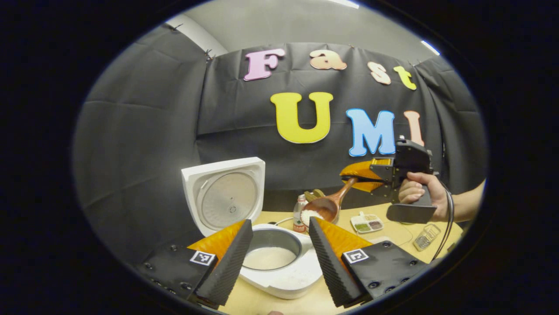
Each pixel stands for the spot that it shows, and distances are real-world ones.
From point (234, 262) to point (339, 251) it is seventy-seven millimetres.
Seen from the camera, point (263, 74) lies at a depth of seven hundred thirty-eight millimetres.
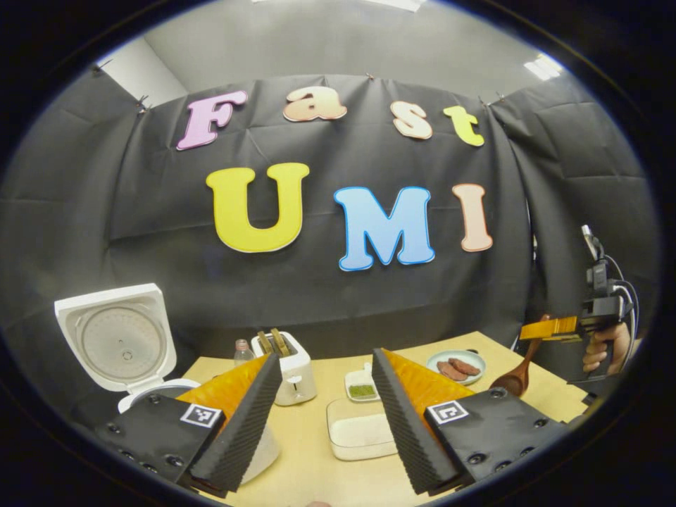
From point (420, 262) to point (434, 399) it is seven hundred eighty-three millimetres.
Seen from the camera, point (195, 134) lies at a depth of six hundred fifty-eight millimetres.
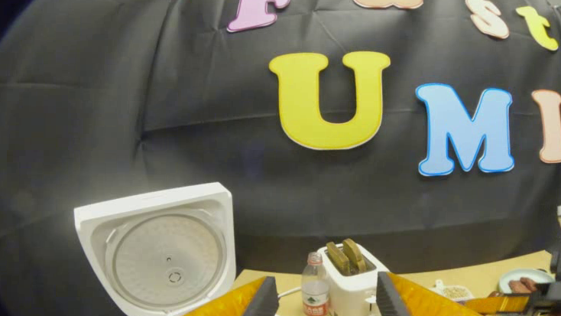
From point (374, 32) to point (447, 11) it is three hundred fifteen millimetres.
Seen from the camera, point (410, 278) lies at a depth of six hundred thirty-one millimetres.
